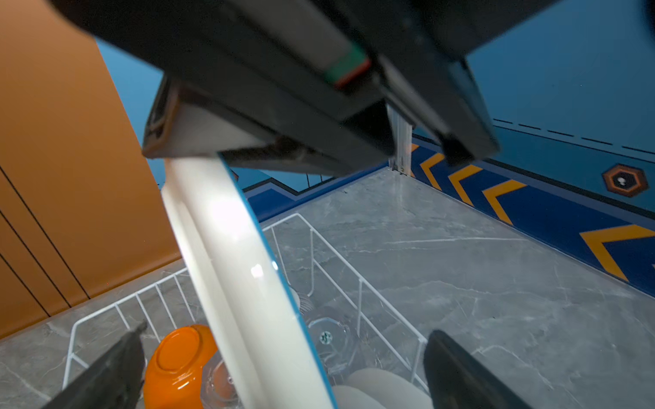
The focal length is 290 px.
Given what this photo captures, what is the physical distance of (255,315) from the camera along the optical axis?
0.262ft

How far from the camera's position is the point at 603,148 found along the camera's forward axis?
1.572 feet

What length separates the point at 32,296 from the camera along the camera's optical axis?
1.592 ft

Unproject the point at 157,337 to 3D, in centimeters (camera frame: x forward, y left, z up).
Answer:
(44.5, 27.5, -19.9)

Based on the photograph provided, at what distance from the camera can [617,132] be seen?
461mm

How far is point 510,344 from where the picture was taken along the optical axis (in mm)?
409

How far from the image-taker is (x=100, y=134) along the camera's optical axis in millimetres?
444

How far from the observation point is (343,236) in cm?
59.9

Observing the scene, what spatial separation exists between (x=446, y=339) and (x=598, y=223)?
0.57 metres

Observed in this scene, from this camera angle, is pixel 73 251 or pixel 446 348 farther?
pixel 73 251

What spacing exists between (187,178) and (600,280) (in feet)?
1.90

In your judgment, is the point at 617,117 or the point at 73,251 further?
the point at 73,251

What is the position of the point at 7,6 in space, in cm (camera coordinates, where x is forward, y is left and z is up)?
(32.3, 44.1, 25.7)

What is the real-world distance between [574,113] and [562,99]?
26mm

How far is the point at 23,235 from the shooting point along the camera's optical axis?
0.44 m

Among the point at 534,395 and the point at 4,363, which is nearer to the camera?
the point at 534,395

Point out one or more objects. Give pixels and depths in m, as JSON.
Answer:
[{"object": "upturned orange bowl", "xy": [176, 376], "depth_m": 0.317}]

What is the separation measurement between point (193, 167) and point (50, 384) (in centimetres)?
55.2
